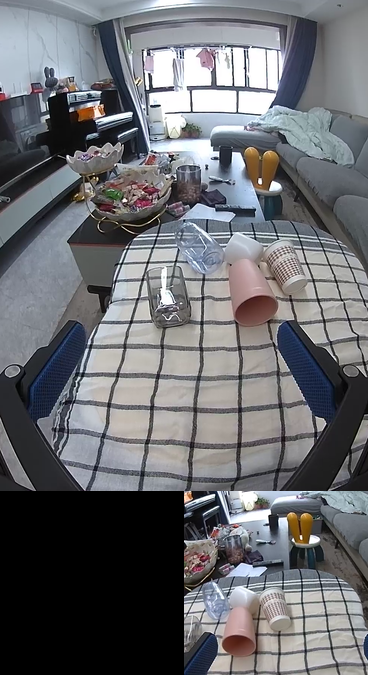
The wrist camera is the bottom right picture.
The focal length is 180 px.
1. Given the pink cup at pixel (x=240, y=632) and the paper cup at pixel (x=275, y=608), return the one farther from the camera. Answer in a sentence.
Given the pink cup at pixel (x=240, y=632) and the paper cup at pixel (x=275, y=608), the farther one from the lens is the paper cup.
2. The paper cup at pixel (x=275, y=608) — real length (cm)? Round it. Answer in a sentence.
Measured end to end, the paper cup at pixel (x=275, y=608) is approximately 11 centimetres.
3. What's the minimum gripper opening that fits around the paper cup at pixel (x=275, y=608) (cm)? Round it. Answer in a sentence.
The paper cup at pixel (x=275, y=608) is approximately 6 centimetres in width.
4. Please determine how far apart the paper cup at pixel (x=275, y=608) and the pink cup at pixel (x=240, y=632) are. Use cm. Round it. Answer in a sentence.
The real-world distance between the paper cup at pixel (x=275, y=608) and the pink cup at pixel (x=240, y=632) is approximately 10 centimetres.
